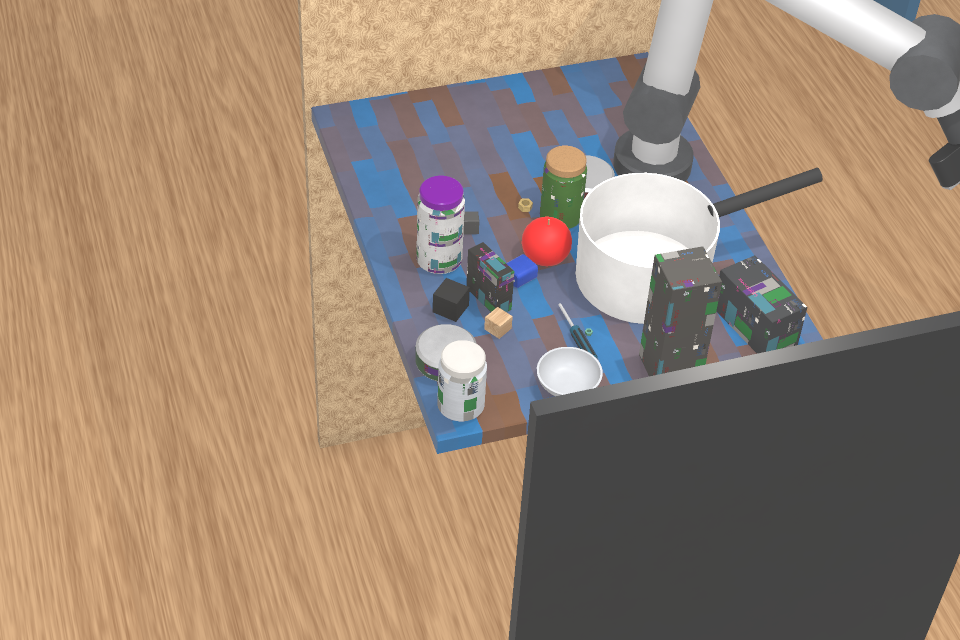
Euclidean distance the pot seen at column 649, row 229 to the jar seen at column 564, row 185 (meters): 0.16
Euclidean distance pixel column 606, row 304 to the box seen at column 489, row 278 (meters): 0.18
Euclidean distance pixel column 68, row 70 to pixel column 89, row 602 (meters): 1.58
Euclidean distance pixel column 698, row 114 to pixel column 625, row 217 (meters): 1.66
